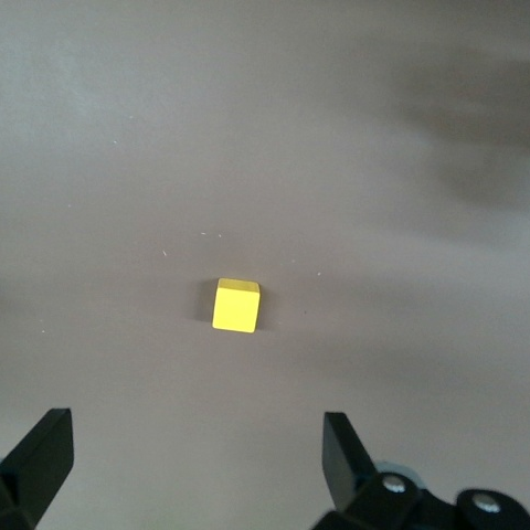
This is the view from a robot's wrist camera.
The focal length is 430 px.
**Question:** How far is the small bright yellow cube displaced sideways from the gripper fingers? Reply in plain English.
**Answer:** For the small bright yellow cube: 2.0 centimeters to the right.

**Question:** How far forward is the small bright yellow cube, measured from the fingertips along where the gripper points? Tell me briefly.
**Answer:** 32.8 centimeters more.

